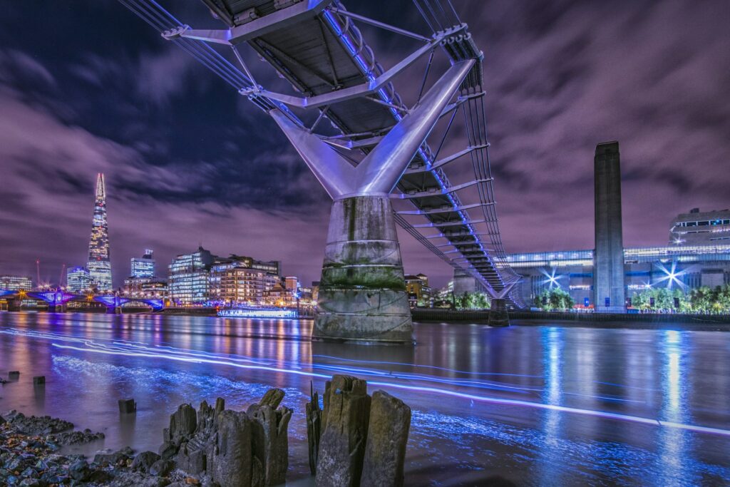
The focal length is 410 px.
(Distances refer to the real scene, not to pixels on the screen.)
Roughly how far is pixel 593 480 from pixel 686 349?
28.7 m

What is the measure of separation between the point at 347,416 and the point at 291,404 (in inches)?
193

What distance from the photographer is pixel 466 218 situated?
43219mm

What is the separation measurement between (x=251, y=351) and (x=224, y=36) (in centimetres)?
1470

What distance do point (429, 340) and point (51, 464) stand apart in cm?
2660

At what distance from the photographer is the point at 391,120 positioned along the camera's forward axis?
2534cm

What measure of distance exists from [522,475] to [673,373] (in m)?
13.8

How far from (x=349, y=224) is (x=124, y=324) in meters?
47.4

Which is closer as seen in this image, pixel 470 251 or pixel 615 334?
pixel 615 334

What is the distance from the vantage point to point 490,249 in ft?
203

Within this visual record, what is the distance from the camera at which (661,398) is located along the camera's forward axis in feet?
34.2

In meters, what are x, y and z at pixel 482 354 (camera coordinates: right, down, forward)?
(6.23, 5.84, 21.73)

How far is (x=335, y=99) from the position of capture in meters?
20.5

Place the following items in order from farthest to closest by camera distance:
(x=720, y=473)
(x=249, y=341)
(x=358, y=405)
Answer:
(x=249, y=341) → (x=720, y=473) → (x=358, y=405)

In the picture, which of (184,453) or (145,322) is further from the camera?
(145,322)

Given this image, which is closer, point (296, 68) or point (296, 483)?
point (296, 483)

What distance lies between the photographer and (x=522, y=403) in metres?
9.31

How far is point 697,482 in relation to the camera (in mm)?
5078

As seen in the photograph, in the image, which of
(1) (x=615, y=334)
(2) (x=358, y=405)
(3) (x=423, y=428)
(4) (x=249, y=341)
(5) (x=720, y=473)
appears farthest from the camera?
(1) (x=615, y=334)

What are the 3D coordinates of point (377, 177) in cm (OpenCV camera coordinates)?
(59, -308, 1931)

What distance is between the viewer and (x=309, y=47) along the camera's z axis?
18469 mm

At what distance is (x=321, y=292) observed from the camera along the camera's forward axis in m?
19.8

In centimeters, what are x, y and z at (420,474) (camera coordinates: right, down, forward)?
(71, 294, 523)
